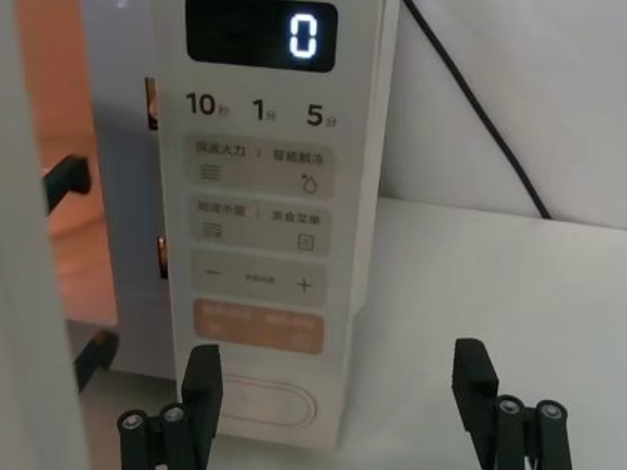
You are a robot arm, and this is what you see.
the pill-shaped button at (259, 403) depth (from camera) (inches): 11.4
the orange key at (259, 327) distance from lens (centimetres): 26.7
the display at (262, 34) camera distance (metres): 0.206
